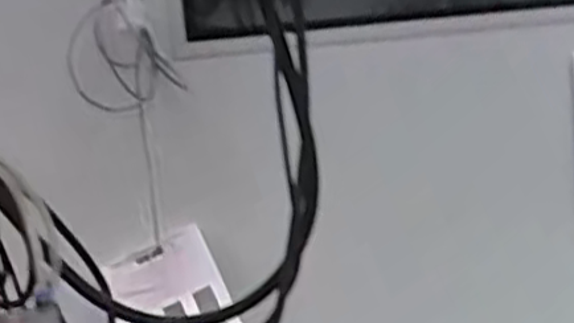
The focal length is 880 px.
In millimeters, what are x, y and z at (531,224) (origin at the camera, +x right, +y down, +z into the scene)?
(495, 127, 1758)

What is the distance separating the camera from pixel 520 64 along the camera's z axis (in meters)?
1.720

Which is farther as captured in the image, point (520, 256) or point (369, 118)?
point (520, 256)

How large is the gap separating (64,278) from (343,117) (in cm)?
60.2

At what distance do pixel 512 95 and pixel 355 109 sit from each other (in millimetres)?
429

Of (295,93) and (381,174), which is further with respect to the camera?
(381,174)

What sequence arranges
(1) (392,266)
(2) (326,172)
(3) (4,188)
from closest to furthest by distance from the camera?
(3) (4,188) < (2) (326,172) < (1) (392,266)

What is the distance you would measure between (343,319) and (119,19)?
2.322ft

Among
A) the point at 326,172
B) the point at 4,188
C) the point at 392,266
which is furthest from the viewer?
the point at 392,266

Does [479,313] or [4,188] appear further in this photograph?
[479,313]

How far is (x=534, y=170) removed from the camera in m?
1.744

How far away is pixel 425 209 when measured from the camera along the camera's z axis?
64.79 inches

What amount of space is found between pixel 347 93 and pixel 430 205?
0.345 meters

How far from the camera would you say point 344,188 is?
4.951 ft

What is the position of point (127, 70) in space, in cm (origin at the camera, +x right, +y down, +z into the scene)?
(-32.9, -18.7, 182.7)

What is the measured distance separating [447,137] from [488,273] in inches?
12.78

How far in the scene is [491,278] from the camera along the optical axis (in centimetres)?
176.7

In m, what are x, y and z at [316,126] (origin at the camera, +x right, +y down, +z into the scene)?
(0.047, -0.055, 1.382)

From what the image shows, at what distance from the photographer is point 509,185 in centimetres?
171.8

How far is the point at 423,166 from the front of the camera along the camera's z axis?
1.600 m

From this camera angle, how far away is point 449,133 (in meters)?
1.625

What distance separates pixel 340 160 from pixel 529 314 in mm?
624

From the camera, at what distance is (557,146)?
1761 millimetres
